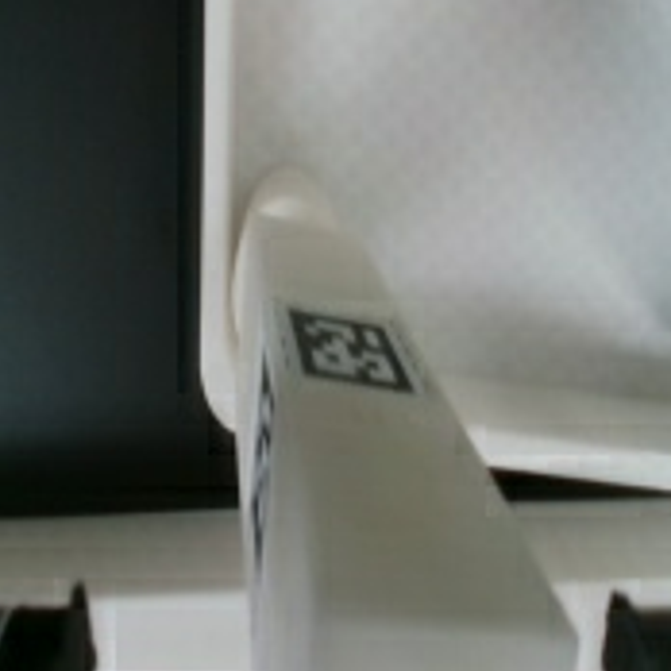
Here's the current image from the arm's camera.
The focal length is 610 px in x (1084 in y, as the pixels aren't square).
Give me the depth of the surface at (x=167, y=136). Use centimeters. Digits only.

19.4

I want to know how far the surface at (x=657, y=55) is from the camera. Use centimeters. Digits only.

19.9

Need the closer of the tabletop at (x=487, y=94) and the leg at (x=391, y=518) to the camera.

leg

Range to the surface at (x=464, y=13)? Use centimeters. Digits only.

19.2

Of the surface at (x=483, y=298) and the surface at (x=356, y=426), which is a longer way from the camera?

surface at (x=483, y=298)

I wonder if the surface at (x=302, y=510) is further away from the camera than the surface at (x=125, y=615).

No.

